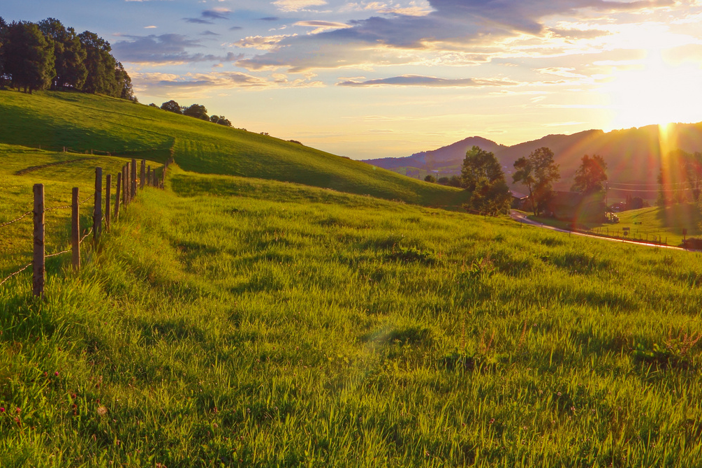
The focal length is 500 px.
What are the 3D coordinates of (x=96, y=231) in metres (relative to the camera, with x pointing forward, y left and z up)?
(10.27, 5.52, 0.04)

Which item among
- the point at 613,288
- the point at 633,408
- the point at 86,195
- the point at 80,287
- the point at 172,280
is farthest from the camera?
the point at 86,195

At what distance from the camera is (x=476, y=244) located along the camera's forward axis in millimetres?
15373

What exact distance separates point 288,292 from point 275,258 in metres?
3.10

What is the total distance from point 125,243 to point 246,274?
284 cm

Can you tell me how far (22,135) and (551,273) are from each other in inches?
2544

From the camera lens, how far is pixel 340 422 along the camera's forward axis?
16.6 ft

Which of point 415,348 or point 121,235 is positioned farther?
point 121,235

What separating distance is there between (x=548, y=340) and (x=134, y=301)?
632cm

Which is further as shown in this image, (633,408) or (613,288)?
(613,288)

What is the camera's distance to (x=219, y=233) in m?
15.1

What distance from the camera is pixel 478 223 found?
1080 inches

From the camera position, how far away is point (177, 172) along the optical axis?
44227 mm

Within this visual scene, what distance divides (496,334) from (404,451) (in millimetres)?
3646

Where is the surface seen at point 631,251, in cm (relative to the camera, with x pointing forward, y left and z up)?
(1614, -794, -40)

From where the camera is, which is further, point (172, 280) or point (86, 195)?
point (86, 195)

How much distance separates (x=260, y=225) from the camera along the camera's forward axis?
673 inches

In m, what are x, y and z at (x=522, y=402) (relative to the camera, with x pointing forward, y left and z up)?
(5.95, -1.77, -1.78)

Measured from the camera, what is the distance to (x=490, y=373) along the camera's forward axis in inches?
265

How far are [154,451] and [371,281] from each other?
6893 millimetres

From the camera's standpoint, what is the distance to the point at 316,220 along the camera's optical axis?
64.3ft

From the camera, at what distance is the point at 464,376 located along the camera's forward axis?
6.50 metres

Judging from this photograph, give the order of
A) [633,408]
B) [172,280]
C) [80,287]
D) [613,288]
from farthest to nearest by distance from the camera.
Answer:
[613,288] > [172,280] > [80,287] > [633,408]
